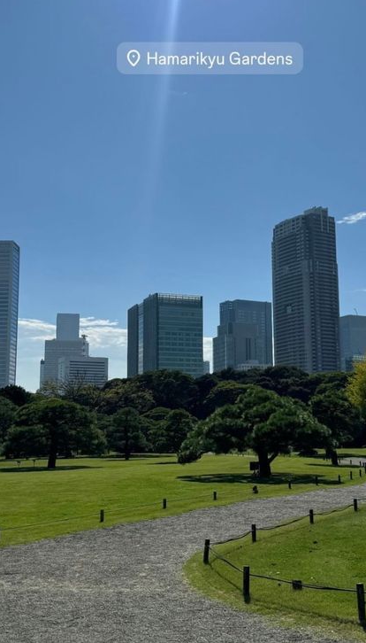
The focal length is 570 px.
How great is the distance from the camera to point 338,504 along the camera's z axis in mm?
30427

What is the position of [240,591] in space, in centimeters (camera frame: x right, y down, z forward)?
(159, 739, 1559)

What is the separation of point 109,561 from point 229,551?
4195 millimetres

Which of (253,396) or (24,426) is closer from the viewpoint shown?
(253,396)

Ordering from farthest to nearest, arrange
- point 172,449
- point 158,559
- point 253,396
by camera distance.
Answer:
point 172,449
point 253,396
point 158,559

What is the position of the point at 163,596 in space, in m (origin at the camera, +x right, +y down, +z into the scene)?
(-0.50, 7.42, 15.44)

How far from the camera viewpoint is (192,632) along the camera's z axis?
12.6m

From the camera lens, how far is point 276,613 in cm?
1375

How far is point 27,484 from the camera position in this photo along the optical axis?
136 feet

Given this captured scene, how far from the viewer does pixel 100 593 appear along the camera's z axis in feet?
52.0

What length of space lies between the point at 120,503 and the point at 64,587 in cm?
1574

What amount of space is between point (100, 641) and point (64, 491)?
25967 millimetres

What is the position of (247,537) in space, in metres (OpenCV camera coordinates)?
(2.56, 8.62, 22.66)

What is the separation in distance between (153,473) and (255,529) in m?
25.7

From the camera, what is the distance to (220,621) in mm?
13350

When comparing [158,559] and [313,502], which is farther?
[313,502]

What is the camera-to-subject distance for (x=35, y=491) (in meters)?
37.5

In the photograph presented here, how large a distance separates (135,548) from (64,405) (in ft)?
128

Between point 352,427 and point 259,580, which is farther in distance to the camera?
point 352,427

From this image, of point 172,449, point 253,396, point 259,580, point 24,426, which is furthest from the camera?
point 172,449

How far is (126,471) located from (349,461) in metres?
23.7

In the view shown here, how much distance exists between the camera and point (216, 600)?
49.3 feet

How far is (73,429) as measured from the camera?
194 feet
